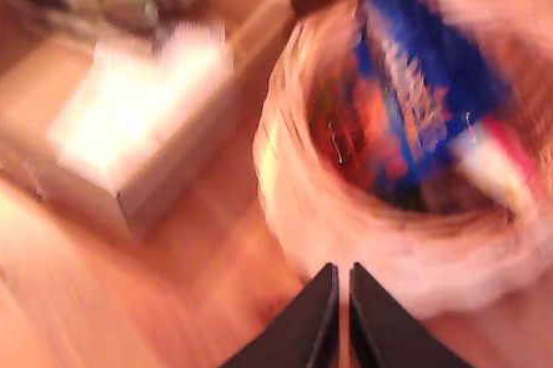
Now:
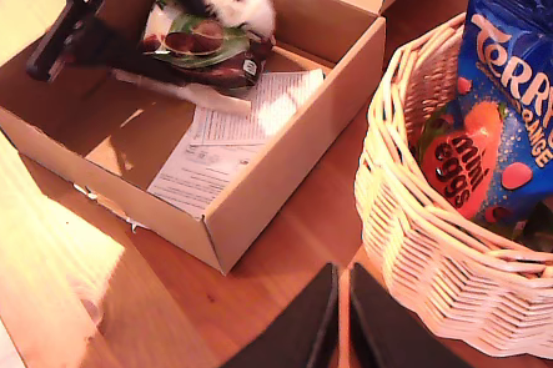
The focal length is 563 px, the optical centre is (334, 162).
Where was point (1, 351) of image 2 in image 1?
out of view
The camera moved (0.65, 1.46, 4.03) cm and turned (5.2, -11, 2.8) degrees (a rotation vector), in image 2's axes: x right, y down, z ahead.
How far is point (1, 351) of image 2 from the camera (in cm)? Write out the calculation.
In image 1: out of view, so can't triangulate
Depth by eye ≈ 34.0 cm
